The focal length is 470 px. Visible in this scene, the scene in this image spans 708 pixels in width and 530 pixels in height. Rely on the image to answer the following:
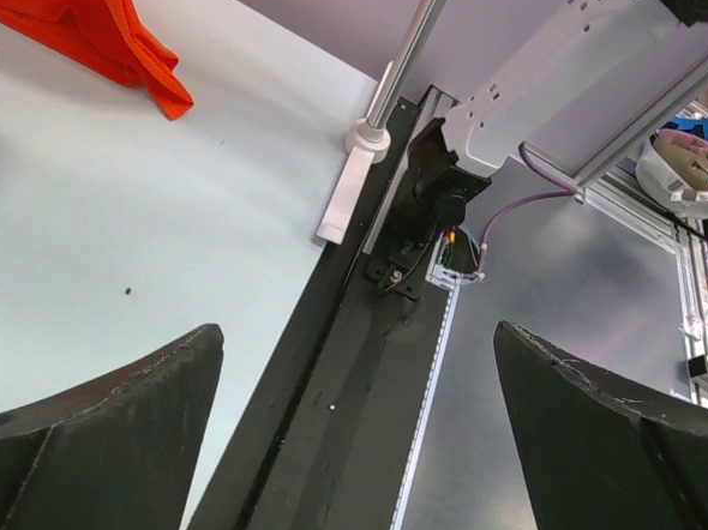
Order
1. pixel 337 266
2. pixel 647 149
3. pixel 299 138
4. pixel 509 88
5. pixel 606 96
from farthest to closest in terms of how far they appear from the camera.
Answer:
pixel 647 149
pixel 606 96
pixel 299 138
pixel 337 266
pixel 509 88

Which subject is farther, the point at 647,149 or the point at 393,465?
the point at 647,149

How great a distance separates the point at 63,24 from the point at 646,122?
0.79 metres

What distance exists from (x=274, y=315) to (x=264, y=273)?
0.159 ft

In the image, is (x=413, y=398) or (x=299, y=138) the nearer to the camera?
(x=413, y=398)

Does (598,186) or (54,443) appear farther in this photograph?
(598,186)

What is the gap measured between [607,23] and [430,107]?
0.43m

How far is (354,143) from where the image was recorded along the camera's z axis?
61.6 cm

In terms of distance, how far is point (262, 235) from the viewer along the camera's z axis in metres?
0.52

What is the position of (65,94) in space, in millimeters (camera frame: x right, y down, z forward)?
(-314, -186, 516)

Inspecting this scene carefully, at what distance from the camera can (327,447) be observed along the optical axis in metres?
0.42

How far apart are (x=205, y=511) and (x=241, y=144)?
399mm

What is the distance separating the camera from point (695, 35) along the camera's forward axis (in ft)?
1.98

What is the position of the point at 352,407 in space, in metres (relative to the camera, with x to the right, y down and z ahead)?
(-0.002, 0.137, 0.447)

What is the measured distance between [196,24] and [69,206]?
1.132 ft

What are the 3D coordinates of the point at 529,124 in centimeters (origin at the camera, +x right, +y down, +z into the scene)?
(15.8, -12.7, 42.0)

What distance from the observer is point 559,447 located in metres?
0.10

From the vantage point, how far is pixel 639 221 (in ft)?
2.65

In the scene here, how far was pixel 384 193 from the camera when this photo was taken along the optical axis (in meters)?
0.62

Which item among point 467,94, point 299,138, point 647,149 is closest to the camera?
point 299,138

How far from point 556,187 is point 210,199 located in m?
0.55

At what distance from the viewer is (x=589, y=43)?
13.94 inches

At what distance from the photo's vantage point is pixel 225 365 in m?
0.43
